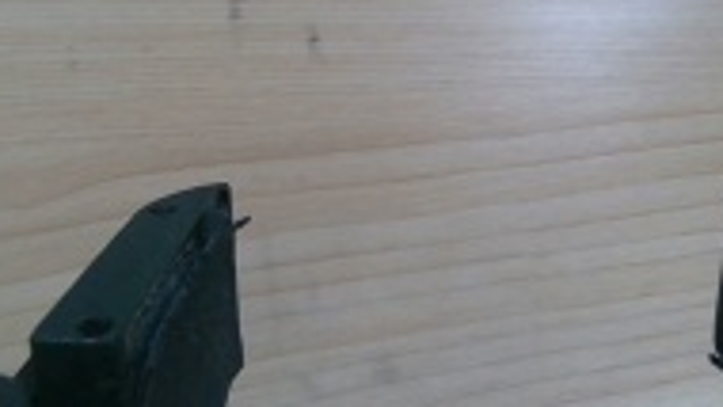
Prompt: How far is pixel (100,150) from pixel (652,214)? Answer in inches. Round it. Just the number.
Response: 5

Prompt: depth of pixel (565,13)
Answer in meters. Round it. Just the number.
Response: 0.25

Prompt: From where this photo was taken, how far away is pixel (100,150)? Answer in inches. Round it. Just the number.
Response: 8

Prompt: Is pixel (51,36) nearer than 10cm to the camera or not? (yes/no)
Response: No.

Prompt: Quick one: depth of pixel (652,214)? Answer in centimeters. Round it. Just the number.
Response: 21

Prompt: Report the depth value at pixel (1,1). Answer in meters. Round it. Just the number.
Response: 0.23

